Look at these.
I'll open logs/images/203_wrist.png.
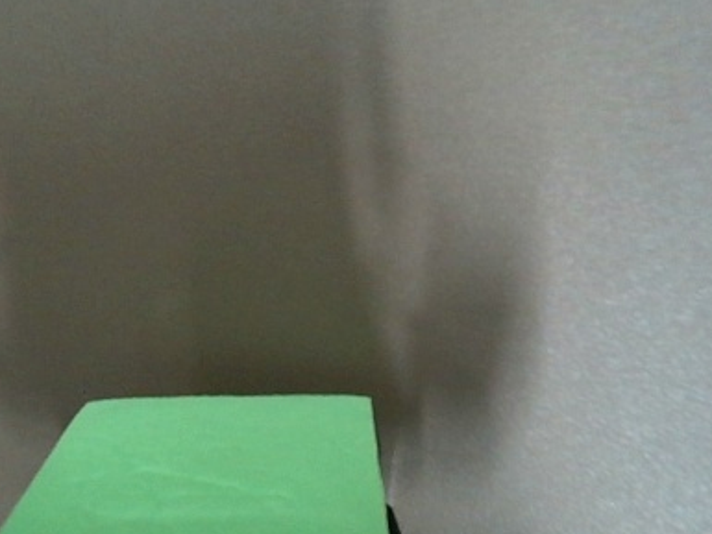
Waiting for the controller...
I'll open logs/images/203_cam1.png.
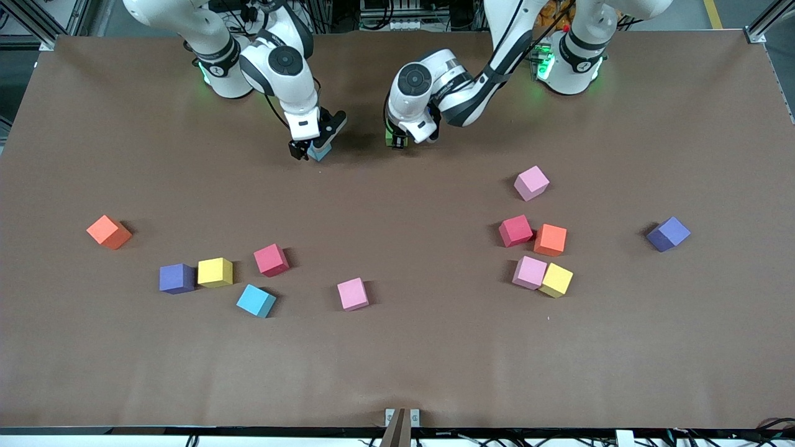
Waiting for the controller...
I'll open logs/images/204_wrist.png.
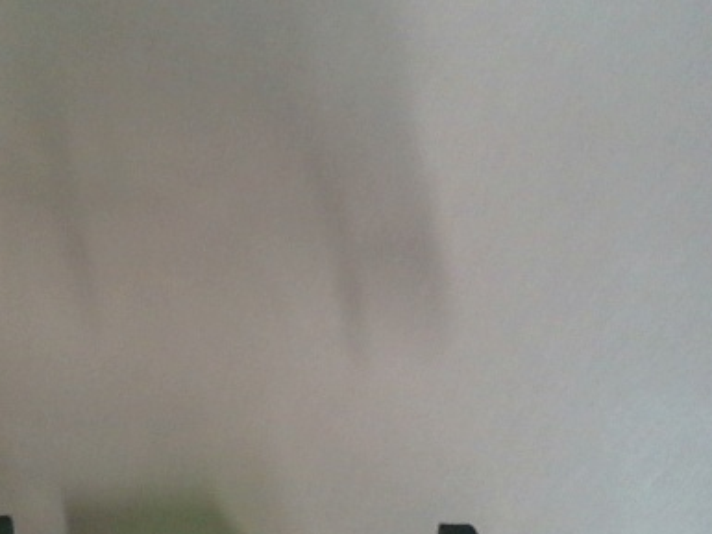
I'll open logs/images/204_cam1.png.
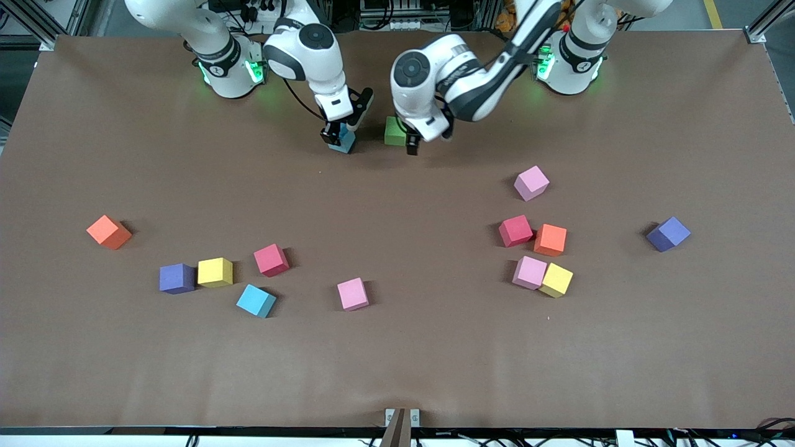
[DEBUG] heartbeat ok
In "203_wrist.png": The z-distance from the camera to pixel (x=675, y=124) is 136 millimetres.
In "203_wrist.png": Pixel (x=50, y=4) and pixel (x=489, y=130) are 93 millimetres apart.
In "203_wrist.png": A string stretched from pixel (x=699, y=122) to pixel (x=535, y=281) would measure 40 millimetres.
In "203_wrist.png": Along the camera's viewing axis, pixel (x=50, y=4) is 144 millimetres out.
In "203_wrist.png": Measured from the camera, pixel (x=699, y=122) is 135 millimetres away.
